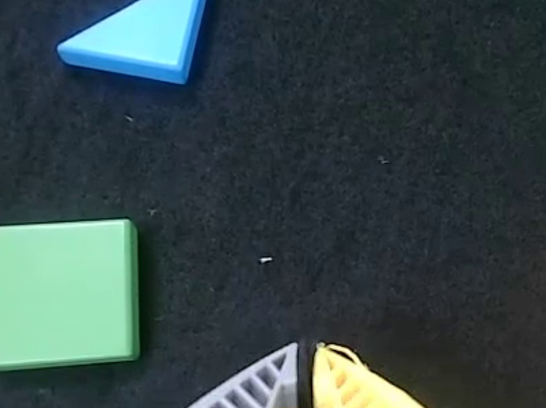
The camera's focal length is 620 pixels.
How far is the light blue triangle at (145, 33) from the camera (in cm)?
17.9
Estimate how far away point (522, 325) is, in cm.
16.4
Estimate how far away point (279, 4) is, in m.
0.18
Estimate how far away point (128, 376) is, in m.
0.16
